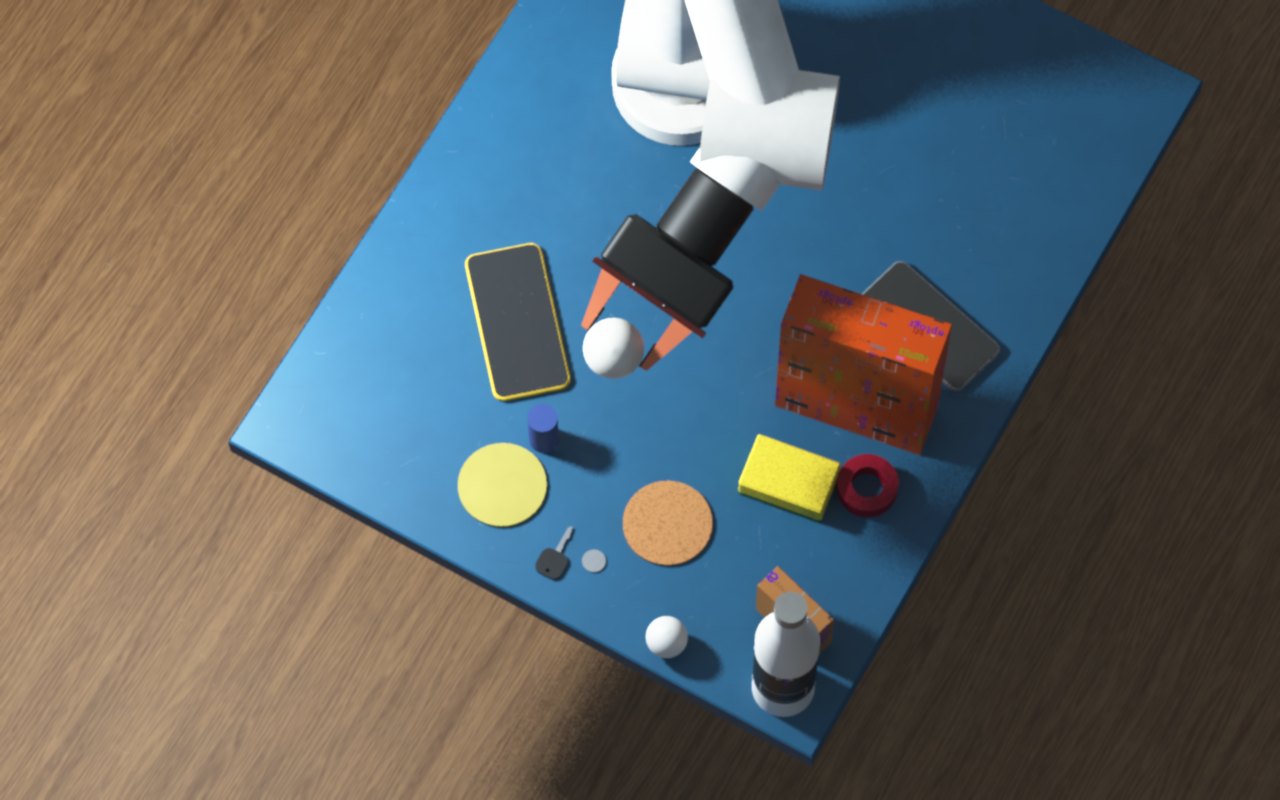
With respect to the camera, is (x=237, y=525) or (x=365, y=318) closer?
(x=365, y=318)

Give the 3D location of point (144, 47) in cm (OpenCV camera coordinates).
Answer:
(-59.5, -42.3, 462.1)

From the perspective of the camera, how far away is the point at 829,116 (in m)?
3.51

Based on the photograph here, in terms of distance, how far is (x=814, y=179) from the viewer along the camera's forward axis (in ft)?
11.59

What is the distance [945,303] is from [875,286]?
7.2cm

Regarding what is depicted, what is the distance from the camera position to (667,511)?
12.281ft

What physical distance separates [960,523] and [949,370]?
618 mm

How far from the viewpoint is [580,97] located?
391.9 cm

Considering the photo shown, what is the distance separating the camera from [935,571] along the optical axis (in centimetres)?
436.3

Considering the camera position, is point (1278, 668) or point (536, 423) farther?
point (1278, 668)

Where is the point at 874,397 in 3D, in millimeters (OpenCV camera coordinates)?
(224, -2, 3678)

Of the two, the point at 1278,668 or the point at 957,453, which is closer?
the point at 957,453

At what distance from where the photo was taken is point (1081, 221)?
3.86 m

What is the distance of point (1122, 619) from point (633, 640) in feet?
2.78

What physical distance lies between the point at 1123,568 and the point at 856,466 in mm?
716

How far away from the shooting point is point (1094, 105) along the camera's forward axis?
3912 millimetres

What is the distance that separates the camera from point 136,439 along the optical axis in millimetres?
4429
